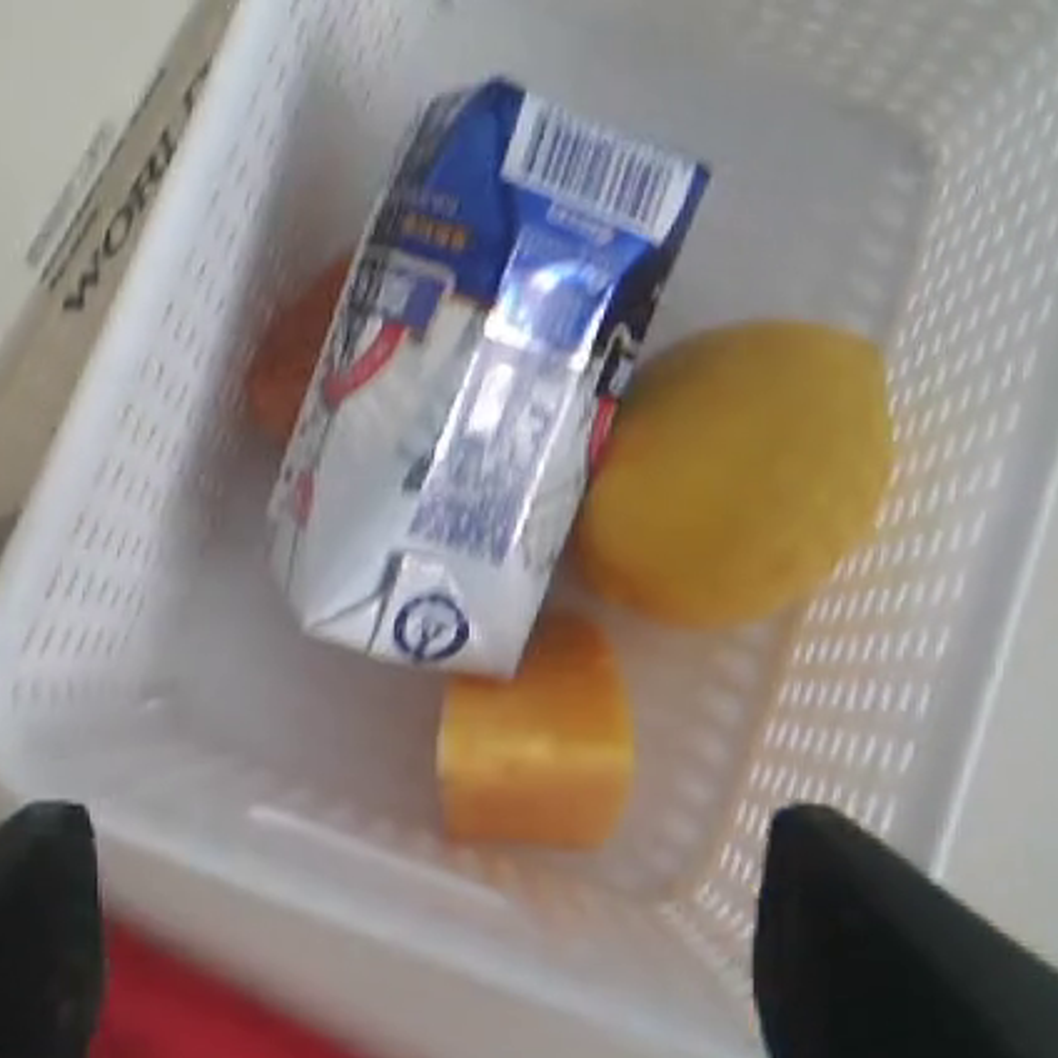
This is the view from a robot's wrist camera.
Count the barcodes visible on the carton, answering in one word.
One

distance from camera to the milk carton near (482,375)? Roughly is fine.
Approximately 21 cm.

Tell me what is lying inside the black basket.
The basket is white, not black, and it holds a drink carton, a yellow fruit-like object and some orange items.

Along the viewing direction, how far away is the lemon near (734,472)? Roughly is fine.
Approximately 22 cm.

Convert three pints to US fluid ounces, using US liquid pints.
Three US liquid pints equal 48 US fluid ounces.

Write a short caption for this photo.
Carton and colourful items in a basket

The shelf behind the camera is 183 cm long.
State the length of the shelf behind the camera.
183 cm

